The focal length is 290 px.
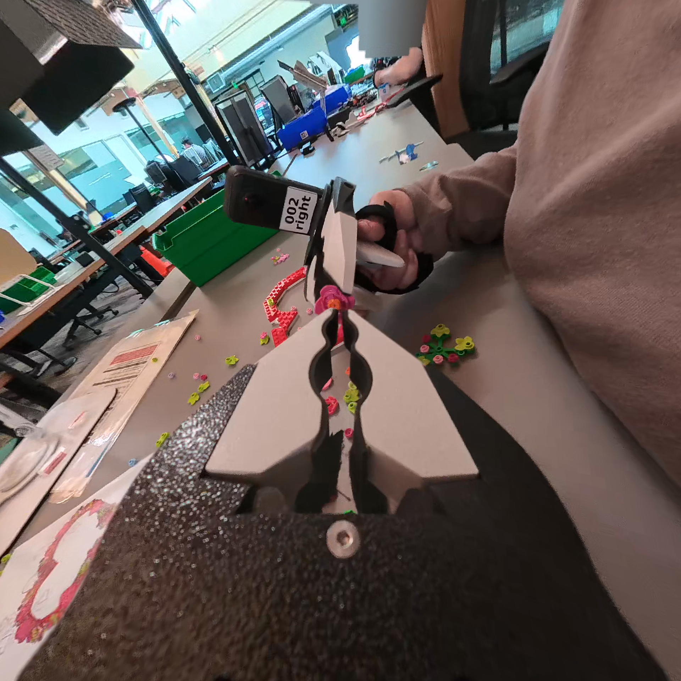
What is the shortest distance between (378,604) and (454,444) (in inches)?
1.51

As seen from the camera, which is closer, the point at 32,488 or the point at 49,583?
the point at 49,583

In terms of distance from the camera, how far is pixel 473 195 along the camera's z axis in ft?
0.878

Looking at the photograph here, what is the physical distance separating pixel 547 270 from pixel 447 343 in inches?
3.50

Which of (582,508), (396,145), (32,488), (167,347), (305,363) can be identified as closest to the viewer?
(305,363)

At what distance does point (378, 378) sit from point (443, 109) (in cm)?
173.7

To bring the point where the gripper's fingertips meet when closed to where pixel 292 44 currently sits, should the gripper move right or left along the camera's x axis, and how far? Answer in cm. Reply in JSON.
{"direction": "left", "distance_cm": 84.3}

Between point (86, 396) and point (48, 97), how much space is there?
0.567 metres

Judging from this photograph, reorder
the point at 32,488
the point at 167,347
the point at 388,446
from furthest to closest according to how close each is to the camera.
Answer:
the point at 167,347, the point at 32,488, the point at 388,446

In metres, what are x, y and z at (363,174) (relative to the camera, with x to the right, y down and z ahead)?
(0.056, -0.403, 0.695)

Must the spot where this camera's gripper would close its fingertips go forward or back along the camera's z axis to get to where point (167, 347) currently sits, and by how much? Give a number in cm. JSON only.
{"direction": "forward", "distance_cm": 30.2}

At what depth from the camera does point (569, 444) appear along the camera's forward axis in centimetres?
16.0

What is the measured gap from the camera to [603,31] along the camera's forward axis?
0.481 ft

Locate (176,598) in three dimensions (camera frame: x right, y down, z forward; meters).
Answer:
(-0.025, 0.039, 0.043)

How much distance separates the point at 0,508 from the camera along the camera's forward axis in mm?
338

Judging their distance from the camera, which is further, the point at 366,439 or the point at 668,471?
the point at 668,471

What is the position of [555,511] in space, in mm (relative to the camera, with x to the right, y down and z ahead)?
(43, 34, 57)

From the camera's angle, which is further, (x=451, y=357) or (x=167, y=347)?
(x=167, y=347)

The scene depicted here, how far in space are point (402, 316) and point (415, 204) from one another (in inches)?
4.01

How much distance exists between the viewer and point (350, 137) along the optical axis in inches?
46.00

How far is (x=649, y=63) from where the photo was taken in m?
0.128

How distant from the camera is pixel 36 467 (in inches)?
14.07

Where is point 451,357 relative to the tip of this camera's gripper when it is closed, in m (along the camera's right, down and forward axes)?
(0.086, 0.028, 0.071)

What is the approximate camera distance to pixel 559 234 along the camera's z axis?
0.527ft

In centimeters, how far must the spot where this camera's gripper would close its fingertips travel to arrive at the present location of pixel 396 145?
83.8

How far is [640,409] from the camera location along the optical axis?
0.122 meters

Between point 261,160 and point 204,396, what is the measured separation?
1.917 metres
